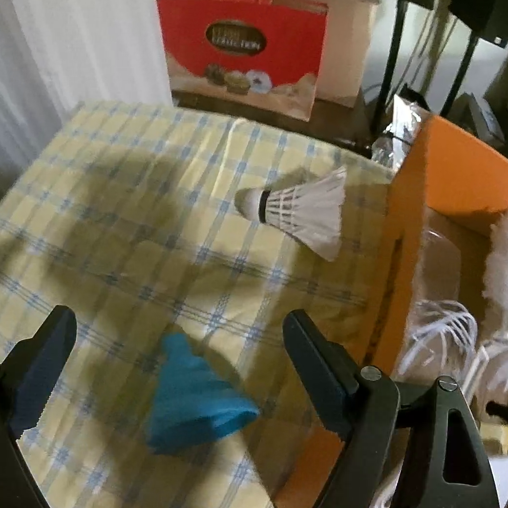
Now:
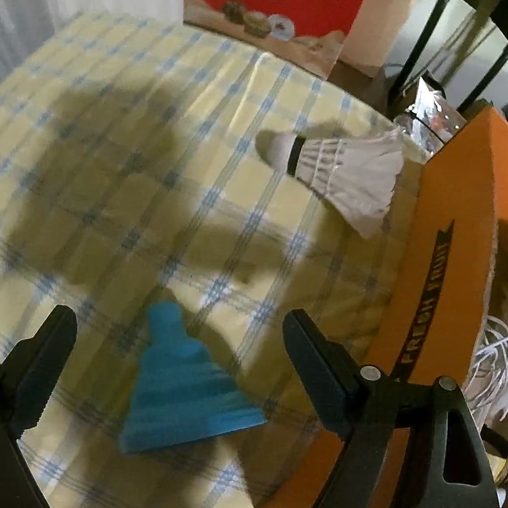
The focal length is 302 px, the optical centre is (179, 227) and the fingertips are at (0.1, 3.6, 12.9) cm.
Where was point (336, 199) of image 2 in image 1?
[301, 235]
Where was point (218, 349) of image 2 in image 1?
[220, 364]
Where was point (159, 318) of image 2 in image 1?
[170, 343]
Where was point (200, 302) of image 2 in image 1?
[202, 332]
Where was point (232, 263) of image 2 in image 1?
[225, 299]
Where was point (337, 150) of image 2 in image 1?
[294, 196]
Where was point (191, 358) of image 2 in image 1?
[194, 368]
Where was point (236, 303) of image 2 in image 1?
[231, 328]
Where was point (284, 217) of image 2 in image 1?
[263, 257]
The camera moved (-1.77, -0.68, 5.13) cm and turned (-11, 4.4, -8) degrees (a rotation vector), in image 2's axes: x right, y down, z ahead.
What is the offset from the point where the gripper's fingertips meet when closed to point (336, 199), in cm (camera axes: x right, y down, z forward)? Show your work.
Same point in image 1: (301, 235)
Lens distortion: too large to triangulate
Depth ≈ 15.3 cm
Right of the camera ≈ 8.9 cm
Down from the camera ≈ -1.6 cm
From the fingertips = (right, down, depth) − fingertips = (8.9, -1.6, 15.3) − (0.1, 3.6, 12.9) = (8.8, -5.2, 2.4) cm
Between the fingers? no
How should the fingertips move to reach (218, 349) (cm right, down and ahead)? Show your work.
Same point in image 1: (220, 364)
Lens distortion: too large to triangulate
Depth ≈ 14.6 cm
Right of the camera ≈ 2.0 cm
Down from the camera ≈ 6.3 cm
From the fingertips = (right, down, depth) − fingertips = (2.0, 6.3, 14.6) − (0.1, 3.6, 12.9) = (1.9, 2.7, 1.7) cm
Between the fingers? no
